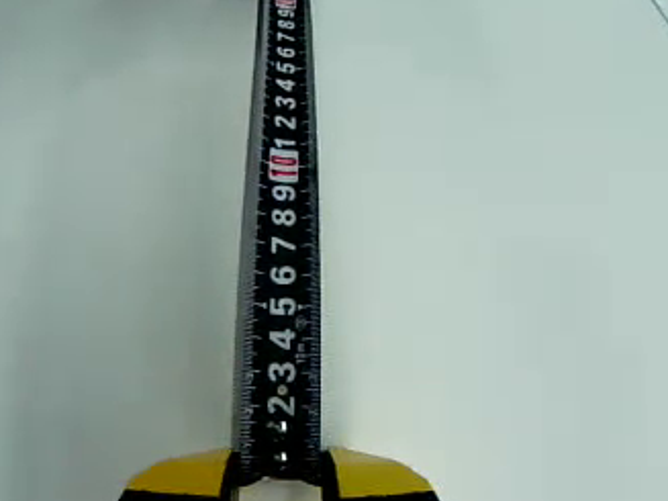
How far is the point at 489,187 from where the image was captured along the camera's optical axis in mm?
170

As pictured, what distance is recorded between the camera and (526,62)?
7.90 inches

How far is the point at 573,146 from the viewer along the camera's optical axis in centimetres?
18.4

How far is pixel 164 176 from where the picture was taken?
0.157 meters

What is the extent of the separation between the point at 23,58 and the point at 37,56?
1.1 centimetres

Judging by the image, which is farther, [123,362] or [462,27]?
[462,27]

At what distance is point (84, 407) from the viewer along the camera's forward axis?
12.5 cm

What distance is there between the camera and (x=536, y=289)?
0.156 metres

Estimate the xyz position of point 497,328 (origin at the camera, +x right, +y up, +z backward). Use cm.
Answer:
(6.0, -2.8, -15.0)

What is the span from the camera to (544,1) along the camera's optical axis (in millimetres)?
227

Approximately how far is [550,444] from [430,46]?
18.4 centimetres

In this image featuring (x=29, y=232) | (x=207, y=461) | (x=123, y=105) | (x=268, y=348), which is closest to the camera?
(x=207, y=461)

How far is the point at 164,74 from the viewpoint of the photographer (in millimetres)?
176

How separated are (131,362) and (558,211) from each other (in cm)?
17.8

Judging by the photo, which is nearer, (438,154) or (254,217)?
(254,217)

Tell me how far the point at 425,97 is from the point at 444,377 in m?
0.118

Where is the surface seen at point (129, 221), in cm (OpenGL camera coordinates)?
(-7.6, 1.1, -15.0)

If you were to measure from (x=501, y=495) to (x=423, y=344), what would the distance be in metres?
0.064

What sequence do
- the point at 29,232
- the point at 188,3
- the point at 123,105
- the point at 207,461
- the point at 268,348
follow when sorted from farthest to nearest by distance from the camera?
the point at 188,3
the point at 123,105
the point at 29,232
the point at 268,348
the point at 207,461

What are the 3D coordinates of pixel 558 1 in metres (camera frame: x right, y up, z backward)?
(0.160, 0.164, -0.231)

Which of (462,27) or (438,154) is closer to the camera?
(438,154)

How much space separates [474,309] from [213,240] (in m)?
0.097

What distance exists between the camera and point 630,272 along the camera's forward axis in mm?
164
